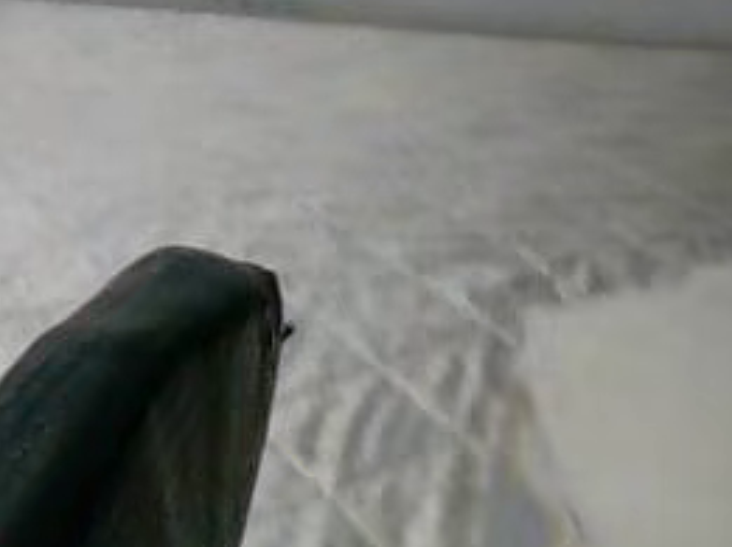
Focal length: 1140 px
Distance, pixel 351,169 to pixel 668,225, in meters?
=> About 0.294 metres.
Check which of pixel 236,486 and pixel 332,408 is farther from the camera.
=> Pixel 332,408.
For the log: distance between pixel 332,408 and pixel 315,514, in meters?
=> About 0.098 metres.
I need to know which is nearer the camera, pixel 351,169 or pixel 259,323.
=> Pixel 259,323.
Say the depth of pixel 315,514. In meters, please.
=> About 0.661 metres.
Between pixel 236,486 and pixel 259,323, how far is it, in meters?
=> About 0.013 metres.
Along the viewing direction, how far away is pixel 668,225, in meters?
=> About 0.938 metres.
